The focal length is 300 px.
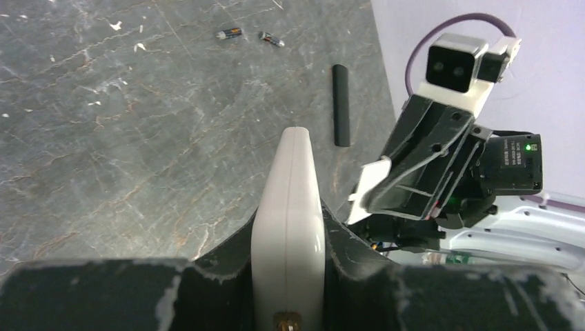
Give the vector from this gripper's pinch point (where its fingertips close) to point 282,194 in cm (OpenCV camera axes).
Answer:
(-0.2, -1.0, -6.3)

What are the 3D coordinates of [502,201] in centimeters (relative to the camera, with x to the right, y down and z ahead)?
(25.3, 4.3, 36.4)

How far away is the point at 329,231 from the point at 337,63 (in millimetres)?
515

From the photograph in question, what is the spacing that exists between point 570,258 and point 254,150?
46.0 cm

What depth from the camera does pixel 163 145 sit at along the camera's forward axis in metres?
0.300

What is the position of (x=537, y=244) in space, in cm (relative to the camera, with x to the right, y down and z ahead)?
(34.6, 11.3, 42.5)

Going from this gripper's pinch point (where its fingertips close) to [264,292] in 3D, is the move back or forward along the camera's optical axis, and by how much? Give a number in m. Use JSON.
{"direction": "back", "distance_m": 0.103}

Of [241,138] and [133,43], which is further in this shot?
[241,138]

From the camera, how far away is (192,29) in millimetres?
331

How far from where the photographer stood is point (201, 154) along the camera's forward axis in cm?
33.1

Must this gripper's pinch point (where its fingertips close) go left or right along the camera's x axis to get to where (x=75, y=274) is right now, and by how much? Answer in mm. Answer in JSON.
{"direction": "left", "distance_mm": 24}

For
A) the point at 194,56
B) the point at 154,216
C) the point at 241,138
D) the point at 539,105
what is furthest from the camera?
the point at 539,105

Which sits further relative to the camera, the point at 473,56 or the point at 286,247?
the point at 473,56

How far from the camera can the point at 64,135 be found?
238 millimetres

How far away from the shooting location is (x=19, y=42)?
22.1 cm

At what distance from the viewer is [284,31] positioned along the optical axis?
45.0 centimetres

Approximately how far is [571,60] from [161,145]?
2.396 feet

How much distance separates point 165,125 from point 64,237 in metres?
0.130

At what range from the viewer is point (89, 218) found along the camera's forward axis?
0.248m

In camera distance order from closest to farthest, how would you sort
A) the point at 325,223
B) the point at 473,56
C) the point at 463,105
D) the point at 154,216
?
1. the point at 325,223
2. the point at 473,56
3. the point at 463,105
4. the point at 154,216

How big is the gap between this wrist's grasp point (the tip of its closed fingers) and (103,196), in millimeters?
198

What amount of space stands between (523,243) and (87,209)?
0.546m

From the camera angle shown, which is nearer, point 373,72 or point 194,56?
point 194,56

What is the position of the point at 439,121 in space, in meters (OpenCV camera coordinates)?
(0.120, -0.038, 0.251)

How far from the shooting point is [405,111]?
26.8cm

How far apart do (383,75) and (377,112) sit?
4.30 inches

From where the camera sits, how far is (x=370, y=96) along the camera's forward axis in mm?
661
